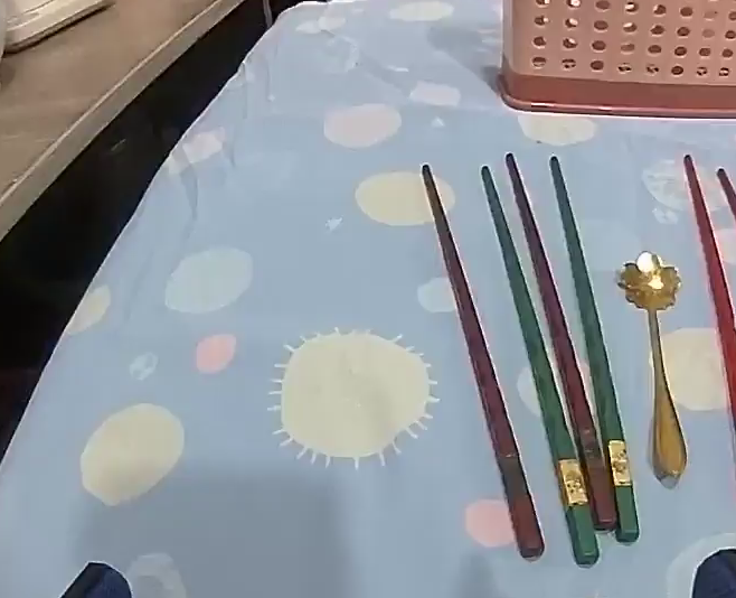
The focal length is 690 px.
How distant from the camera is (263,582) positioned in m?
0.216

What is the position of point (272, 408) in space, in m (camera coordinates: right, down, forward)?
(-0.039, 0.043, 0.273)

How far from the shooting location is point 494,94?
18.00 inches

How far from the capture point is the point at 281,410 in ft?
0.892

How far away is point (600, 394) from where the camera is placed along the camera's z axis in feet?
0.848

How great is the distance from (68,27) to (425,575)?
63.8 centimetres

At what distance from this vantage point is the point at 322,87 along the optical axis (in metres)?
0.487

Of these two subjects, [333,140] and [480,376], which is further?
[333,140]

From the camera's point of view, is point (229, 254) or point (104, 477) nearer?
point (104, 477)

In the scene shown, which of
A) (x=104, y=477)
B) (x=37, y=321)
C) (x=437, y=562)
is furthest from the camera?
(x=37, y=321)

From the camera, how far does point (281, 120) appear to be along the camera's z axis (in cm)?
45.3

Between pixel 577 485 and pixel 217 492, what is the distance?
0.432 feet

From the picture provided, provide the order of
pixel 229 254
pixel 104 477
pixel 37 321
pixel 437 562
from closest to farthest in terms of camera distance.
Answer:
1. pixel 437 562
2. pixel 104 477
3. pixel 229 254
4. pixel 37 321

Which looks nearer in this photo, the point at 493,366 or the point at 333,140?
the point at 493,366

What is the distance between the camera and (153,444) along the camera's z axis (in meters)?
0.266

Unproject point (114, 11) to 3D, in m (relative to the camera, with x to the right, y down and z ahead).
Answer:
(-0.260, -0.297, 0.629)

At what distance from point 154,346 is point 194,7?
405mm

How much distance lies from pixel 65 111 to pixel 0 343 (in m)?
0.306

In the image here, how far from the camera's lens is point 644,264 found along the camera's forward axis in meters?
0.299

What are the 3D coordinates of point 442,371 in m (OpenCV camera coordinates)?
(0.030, 0.029, 0.278)

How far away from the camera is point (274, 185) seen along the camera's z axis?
39.5 centimetres

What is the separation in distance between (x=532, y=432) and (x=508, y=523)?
0.041 metres

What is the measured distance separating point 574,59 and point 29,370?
55.5 centimetres
